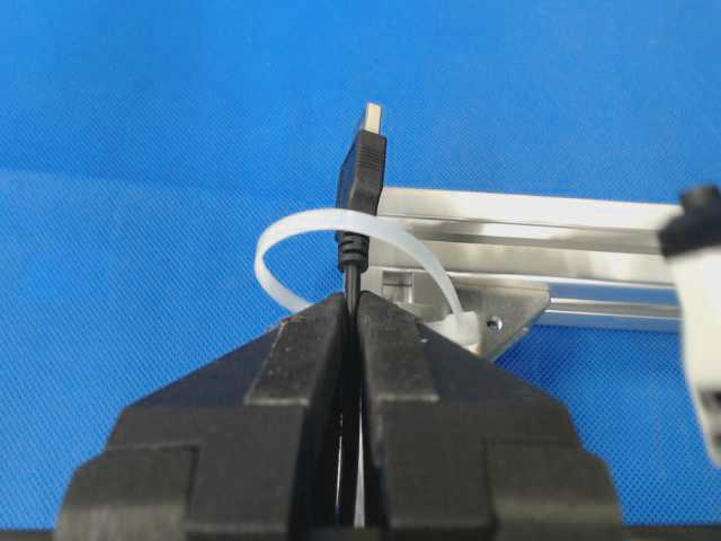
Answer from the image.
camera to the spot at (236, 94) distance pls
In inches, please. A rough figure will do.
10 inches

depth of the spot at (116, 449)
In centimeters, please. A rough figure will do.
8 centimeters

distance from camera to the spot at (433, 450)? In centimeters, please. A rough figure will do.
8 centimeters

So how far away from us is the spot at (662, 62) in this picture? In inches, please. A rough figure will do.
11 inches

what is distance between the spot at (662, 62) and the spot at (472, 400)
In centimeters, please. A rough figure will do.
24 centimeters

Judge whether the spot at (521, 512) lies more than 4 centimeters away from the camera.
Yep

